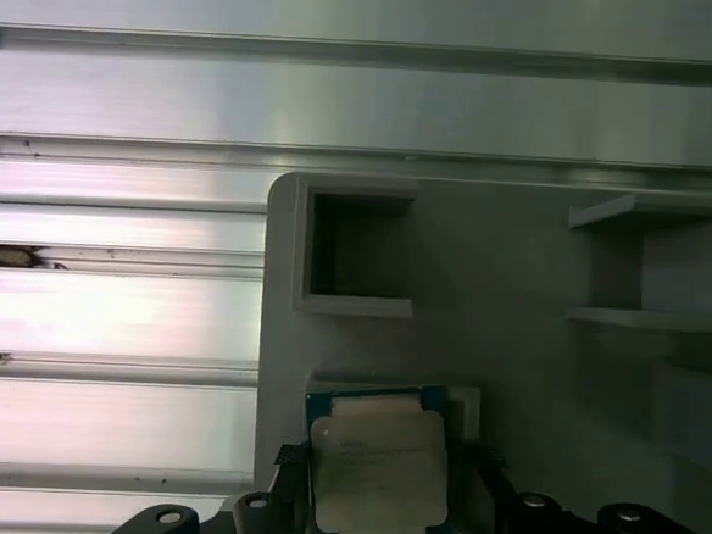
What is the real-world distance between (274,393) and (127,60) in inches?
5.18

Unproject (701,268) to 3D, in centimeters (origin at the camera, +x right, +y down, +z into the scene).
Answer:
(10.3, 0.1, 14.1)

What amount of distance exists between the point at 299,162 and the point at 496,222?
74 millimetres

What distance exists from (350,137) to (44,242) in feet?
0.386

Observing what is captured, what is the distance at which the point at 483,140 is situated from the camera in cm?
17.7

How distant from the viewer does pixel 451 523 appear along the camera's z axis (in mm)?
148

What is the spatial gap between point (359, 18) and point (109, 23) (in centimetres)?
9.1

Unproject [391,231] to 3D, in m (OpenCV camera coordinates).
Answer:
(0.013, -0.012, 0.169)

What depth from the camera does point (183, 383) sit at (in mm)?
173

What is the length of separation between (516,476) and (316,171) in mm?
131

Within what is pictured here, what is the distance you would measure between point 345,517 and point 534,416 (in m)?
0.074

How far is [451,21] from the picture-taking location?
7.01 inches

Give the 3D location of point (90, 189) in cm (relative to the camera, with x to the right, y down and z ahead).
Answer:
(-9.6, -2.8, 17.5)

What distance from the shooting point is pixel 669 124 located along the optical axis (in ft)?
0.586

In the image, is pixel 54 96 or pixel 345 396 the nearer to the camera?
pixel 345 396

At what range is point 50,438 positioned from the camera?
17.2 cm

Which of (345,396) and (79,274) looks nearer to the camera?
(345,396)

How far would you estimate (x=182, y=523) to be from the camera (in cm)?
9.4

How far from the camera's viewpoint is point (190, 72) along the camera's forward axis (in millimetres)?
176

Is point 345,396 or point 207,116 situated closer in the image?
point 345,396

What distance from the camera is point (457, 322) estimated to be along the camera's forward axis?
0.552ft
